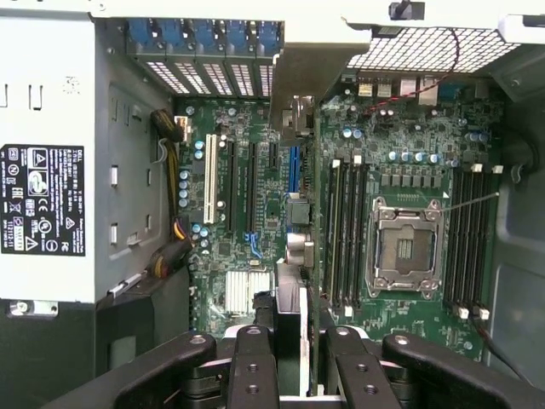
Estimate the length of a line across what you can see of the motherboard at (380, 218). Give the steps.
Physical size ~ 31.7 cm
Edge pixels: (179, 211), (493, 222)
Size in pixels = sqrt((493 - 179)**2 + (222 - 211)**2) = 314 px
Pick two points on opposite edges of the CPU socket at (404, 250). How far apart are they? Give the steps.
Physical size ~ 8.4 cm
Edge pixels: (402, 290), (407, 208)
Size in pixels = sqrt((407 - 402)**2 + (290 - 208)**2) = 82 px
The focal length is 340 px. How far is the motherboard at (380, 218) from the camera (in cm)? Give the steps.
Distance from the camera = focal length * physical size / size in pixels = 340 * 31.7 / 314 = 34.3 cm
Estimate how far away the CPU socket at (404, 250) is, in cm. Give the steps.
Distance from the camera = focal length * physical size / size in pixels = 340 * 8.4 / 82 = 34.8 cm
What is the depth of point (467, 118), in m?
0.330
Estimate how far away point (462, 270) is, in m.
0.337
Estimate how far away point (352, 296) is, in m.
0.340
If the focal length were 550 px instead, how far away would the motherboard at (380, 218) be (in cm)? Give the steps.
Distance from the camera = focal length * physical size / size in pixels = 550 * 31.7 / 314 = 55.5 cm
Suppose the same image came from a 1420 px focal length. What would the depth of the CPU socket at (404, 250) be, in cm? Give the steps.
Distance from the camera = focal length * physical size / size in pixels = 1420 * 8.4 / 82 = 145.5 cm
